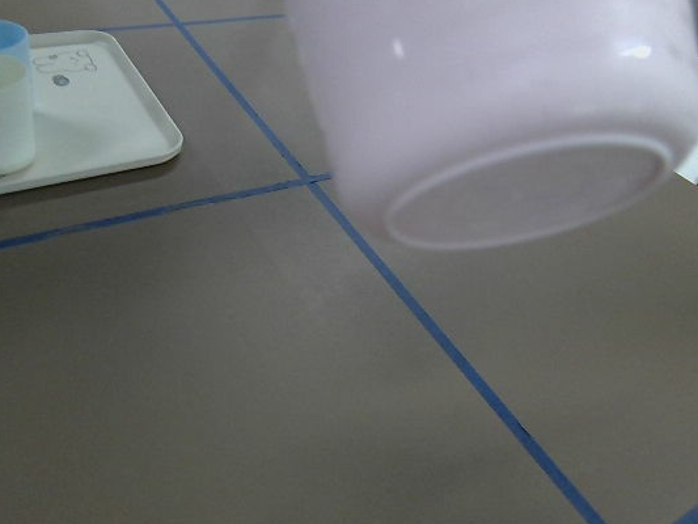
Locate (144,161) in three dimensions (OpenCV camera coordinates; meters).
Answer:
(-0.191, -0.094, 0.562)

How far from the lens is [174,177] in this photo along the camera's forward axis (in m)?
0.56

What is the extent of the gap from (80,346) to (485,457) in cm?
27.4

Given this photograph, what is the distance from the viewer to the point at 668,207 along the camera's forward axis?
62.4cm

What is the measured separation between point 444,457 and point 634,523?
11.5cm

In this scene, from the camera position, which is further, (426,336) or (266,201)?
(266,201)

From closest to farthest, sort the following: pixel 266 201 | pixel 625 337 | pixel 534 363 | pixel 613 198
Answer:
pixel 613 198
pixel 534 363
pixel 625 337
pixel 266 201

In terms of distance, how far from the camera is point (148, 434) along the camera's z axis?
36.2cm

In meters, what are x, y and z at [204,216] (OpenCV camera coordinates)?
(-0.125, -0.039, 0.523)

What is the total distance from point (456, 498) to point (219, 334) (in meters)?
0.19

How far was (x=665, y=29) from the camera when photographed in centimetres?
12.5

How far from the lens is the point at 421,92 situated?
125mm

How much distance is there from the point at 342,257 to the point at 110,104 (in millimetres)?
330

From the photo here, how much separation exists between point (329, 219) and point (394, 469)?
244 millimetres

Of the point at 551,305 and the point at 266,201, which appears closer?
the point at 551,305

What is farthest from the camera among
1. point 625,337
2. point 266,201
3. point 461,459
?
point 266,201

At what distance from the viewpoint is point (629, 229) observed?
585 millimetres

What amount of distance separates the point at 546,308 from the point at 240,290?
0.799 ft

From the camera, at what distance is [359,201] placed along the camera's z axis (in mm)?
146

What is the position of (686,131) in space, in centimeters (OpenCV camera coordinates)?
(7.5, -2.9, 13.4)

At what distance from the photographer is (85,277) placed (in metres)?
0.45

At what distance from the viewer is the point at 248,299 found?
456 millimetres
